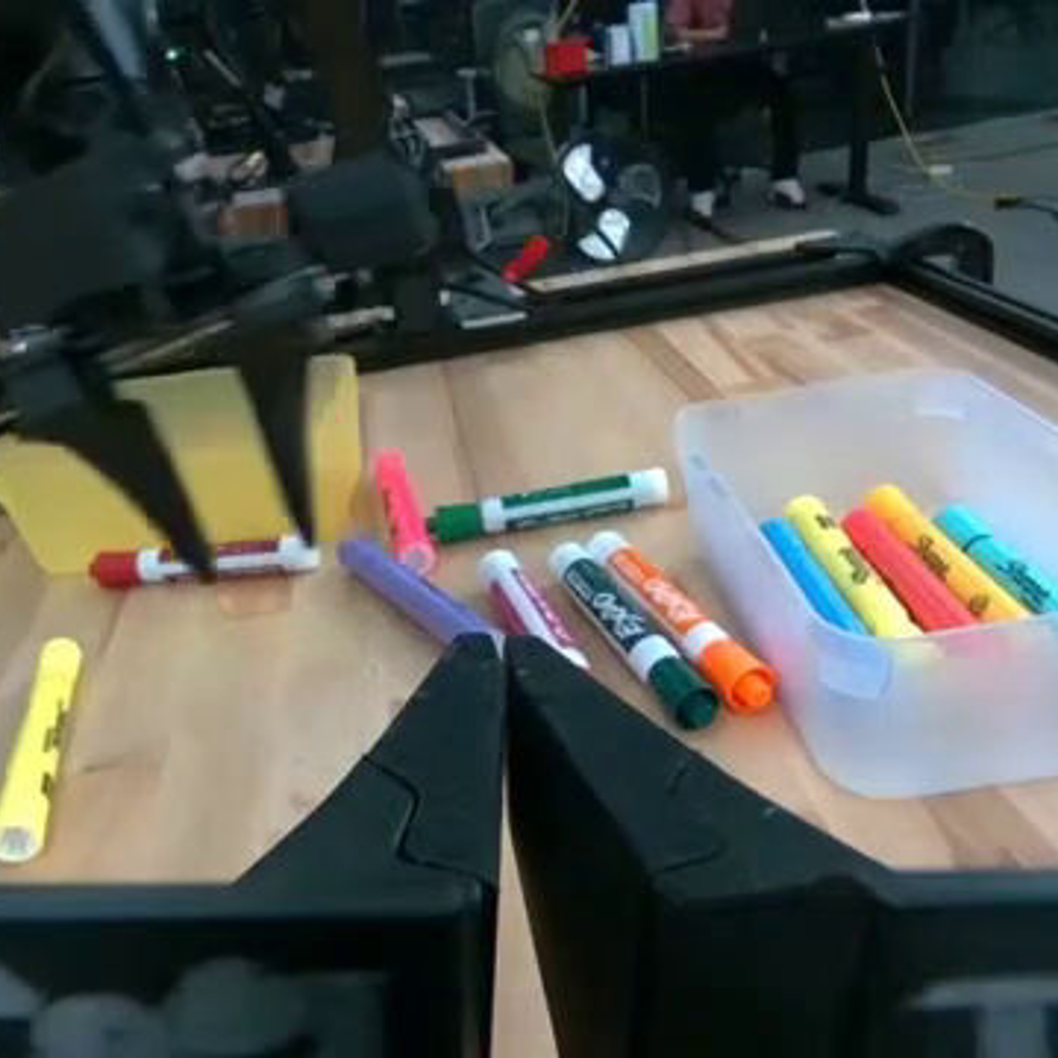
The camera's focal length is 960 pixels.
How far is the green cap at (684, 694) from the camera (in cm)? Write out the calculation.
Actual span ≈ 2.7 cm
Opposite edges: (654, 664), (710, 721)
Apparent span = √((710 − 654)² + (721 − 664)²) = 80 px
Distance = focal length × actual span / apparent span = 960 × 2.7 / 80 = 32.4 cm
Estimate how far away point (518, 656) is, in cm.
9.9
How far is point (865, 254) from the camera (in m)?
0.760
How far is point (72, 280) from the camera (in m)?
0.249
